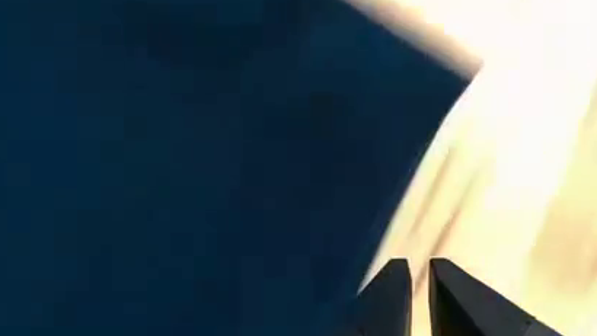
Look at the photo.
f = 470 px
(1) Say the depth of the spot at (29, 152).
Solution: Roughly 11.9cm from the viewpoint.
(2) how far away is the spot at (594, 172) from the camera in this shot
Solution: That's 16.5cm.
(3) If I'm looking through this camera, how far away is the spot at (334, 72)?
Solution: The camera is 14.1cm from the spot at (334, 72).
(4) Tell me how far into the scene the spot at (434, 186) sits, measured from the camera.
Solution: The camera is 14.7cm from the spot at (434, 186).
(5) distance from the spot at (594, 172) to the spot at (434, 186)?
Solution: Straight line: 7.1cm.
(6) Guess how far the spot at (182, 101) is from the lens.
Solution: 12.9cm from the camera.
